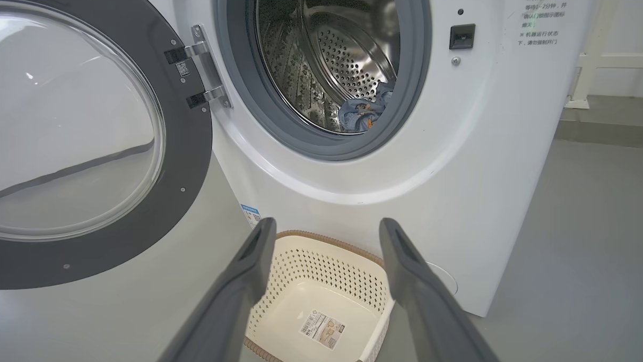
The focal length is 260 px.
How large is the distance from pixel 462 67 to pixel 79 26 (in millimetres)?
462

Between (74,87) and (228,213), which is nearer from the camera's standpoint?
(74,87)

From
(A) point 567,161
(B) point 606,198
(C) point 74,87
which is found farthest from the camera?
(A) point 567,161

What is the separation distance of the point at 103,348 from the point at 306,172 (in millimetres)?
561

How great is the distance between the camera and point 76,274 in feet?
1.293

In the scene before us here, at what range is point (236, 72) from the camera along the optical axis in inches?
16.23

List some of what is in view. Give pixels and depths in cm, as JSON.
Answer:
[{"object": "basket", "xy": [346, 247], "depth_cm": 47.1}]

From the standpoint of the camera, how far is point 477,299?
1.302ft

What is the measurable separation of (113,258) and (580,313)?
776mm

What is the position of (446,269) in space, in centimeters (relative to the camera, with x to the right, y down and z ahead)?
(19.4, 13.6, 39.5)

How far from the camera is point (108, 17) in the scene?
1.079 ft

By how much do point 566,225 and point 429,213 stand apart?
0.399 metres

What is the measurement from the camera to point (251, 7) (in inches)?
15.03

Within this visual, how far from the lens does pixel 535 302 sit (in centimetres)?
42.4

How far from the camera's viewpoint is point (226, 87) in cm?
45.8

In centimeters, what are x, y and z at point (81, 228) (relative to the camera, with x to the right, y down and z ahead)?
(-36.7, 7.3, 38.0)

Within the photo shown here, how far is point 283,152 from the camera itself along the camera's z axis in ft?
1.584

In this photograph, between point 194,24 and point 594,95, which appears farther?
point 594,95
